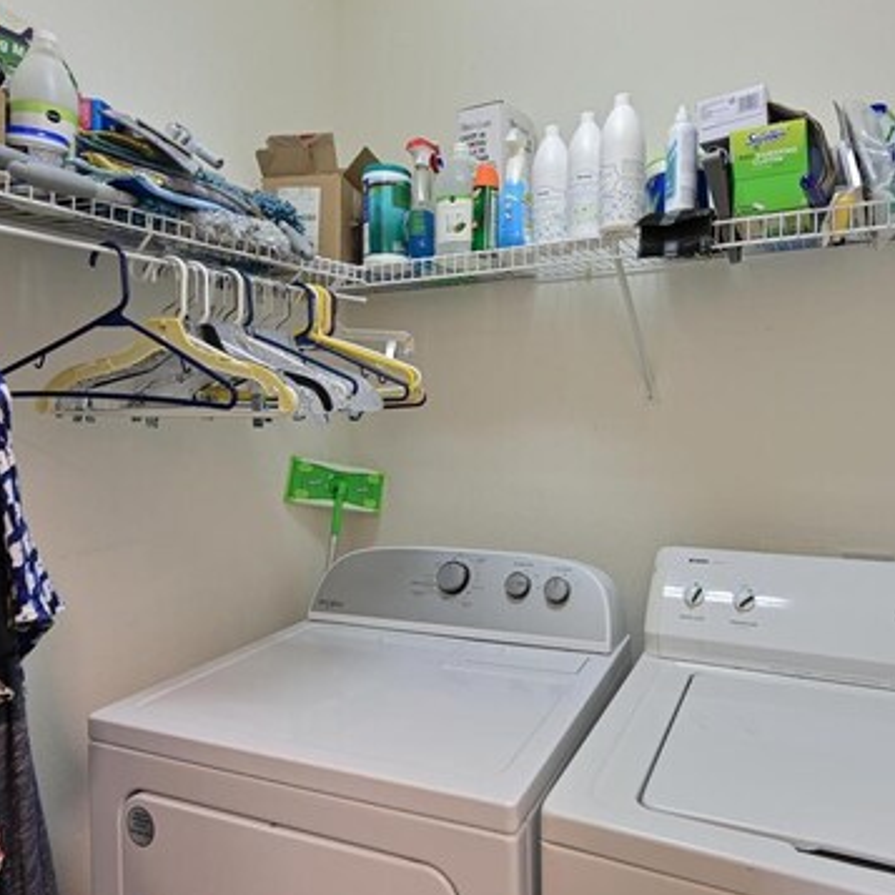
How far away from the viewer does the yellow hanger at x=186, y=347 sit? (Unit: feet) -> about 3.9 ft
